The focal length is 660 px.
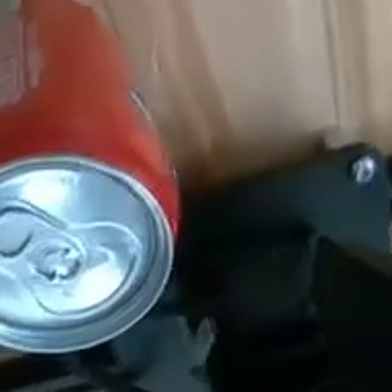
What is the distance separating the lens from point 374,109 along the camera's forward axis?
0.296 metres

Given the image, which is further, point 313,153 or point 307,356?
point 313,153

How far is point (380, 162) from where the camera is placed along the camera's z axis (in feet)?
0.914

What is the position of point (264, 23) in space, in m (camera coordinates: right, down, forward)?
(0.025, -0.067, 0.263)

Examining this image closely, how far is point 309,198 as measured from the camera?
0.278 metres

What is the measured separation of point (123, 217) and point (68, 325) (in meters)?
0.031

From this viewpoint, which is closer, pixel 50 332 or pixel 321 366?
pixel 50 332

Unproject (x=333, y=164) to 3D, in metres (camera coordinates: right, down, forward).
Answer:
(0.051, -0.013, 0.275)

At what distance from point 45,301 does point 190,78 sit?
139 mm

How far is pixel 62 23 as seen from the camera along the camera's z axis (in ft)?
0.654

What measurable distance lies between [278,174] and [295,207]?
0.048 feet

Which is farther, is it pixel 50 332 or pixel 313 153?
pixel 313 153

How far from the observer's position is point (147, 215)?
149 mm

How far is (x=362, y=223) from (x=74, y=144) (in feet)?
0.578

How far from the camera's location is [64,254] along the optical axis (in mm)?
146

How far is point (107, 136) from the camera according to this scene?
5.68 inches

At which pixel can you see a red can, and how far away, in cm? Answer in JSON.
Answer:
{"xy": [48, 195], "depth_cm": 13.9}

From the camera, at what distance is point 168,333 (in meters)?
0.281
